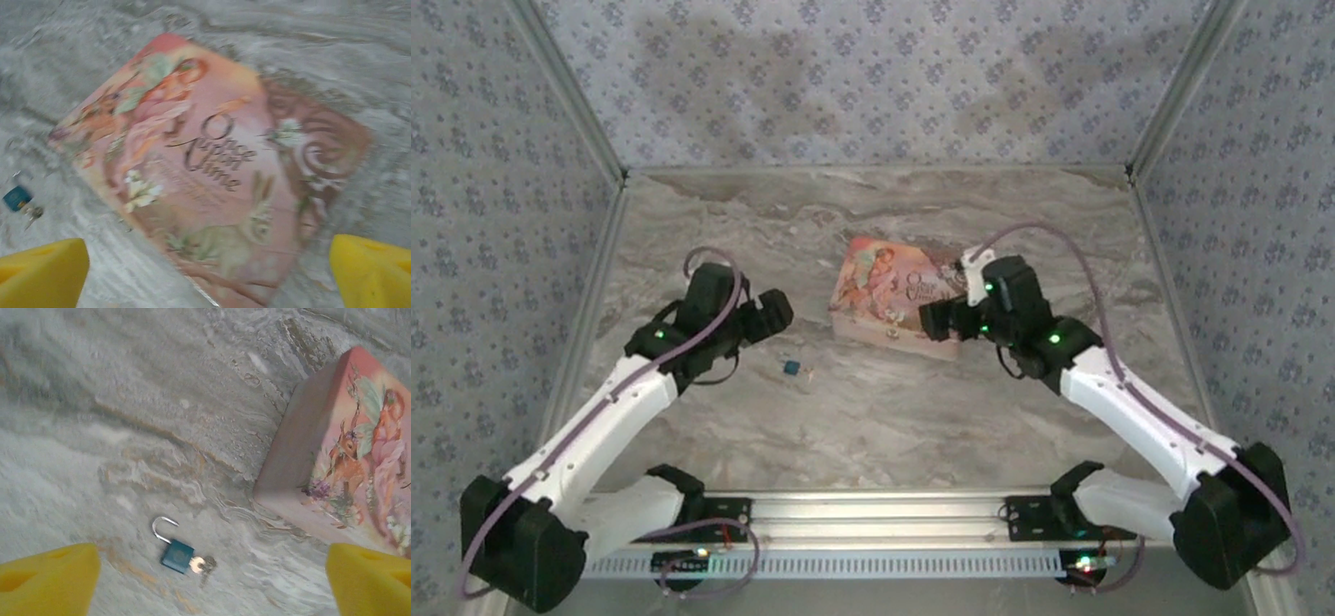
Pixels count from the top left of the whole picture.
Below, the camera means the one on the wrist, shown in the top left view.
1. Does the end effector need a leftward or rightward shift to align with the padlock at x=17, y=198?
Left
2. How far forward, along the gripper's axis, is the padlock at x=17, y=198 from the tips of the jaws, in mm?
~188 mm
